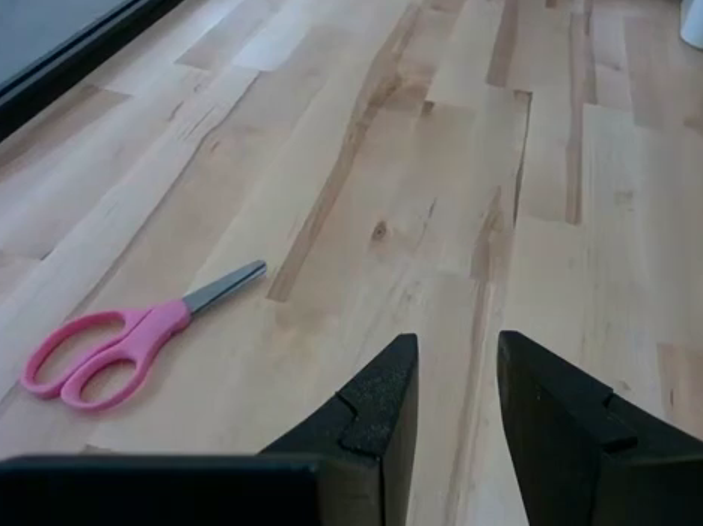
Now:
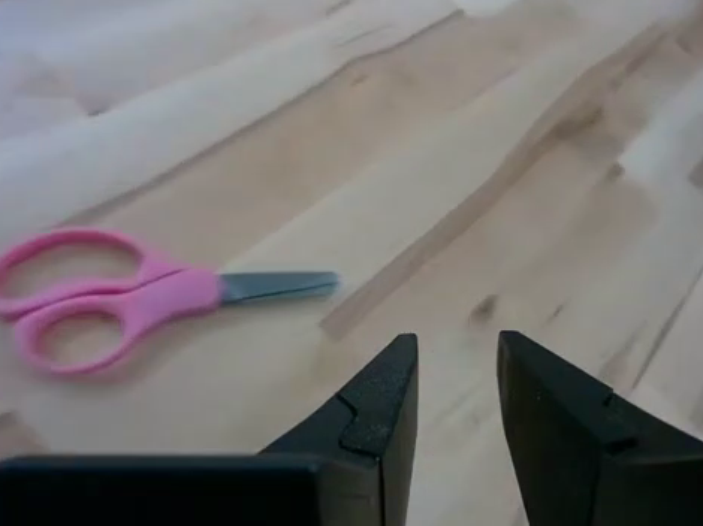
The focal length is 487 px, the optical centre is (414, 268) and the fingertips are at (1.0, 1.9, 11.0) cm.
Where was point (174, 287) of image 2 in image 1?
[154, 320]
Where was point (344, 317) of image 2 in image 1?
[283, 283]
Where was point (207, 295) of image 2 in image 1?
[179, 314]
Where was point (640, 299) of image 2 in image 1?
[489, 170]
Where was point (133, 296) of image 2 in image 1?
[129, 338]
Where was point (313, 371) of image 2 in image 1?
[275, 327]
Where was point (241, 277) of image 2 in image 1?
[198, 292]
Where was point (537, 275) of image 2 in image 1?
[406, 194]
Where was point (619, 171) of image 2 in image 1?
[431, 105]
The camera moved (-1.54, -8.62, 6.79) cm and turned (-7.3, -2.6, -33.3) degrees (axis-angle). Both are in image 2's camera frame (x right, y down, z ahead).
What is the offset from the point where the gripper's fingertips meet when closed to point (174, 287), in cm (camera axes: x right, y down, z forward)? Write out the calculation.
Same point in image 1: (154, 320)
Lens distortion: small
With the camera's turn undone = (154, 320) rotated by (7.3, 2.6, 33.3) degrees = (209, 117)
Disparity in y = 117 − 287 = -170 px
Pixels from centre = 117 − 268 = -151 px
Depth = (focal length × move down − pixels from centre × move ahead) ÷ disparity = (487 × (-8.62) − (-151) × 6.79) ÷ (-170) = (-4197.94 − (-1025.29)) ÷ (-170) = -3172.65 ÷ (-170) = 18.7 cm
Right of the camera = (x − centre x) × depth ÷ focal length = (174 − 414) × 18.7 ÷ 487 = -9.2 cm
Down from the camera = (y − centre y) × depth ÷ focal length = (287 − 268) × 18.7 ÷ 487 = 0.7 cm
Offset = (right, down, depth) − fingertips = (-9.2, 0.7, 18.7) − (1.0, 1.9, 11.0) = (-10.2, -1.2, 7.7) cm
Between the fingers? no
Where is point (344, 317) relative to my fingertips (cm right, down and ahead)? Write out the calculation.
Same point in image 1: (283, 283)
Lens distortion: small
With the camera's turn undone = (283, 283) rotated by (7.3, 2.6, 33.3) degrees = (335, 156)
Disparity in y = 156 − 317 = -161 px
Pixels from centre = 156 − 268 = -112 px
Depth = (focal length × move down − pixels from centre × move ahead) ÷ disparity = (487 × (-8.62) − (-112) × 6.79) ÷ (-161) = (-4197.94 − (-760.48)) ÷ (-161) = -3437.46 ÷ (-161) = 21.4 cm
Right of the camera = (x − centre x) × depth ÷ focal length = (344 − 414) × 21.4 ÷ 487 = -3.1 cm
Down from the camera = (y − centre y) × depth ÷ focal length = (317 − 268) × 21.4 ÷ 487 = 2.2 cm
Offset = (right, down, depth) − fingertips = (-3.1, 2.2, 21.4) − (1.0, 1.9, 11.0) = (-4.1, 0.3, 10.4) cm
Between the fingers? no
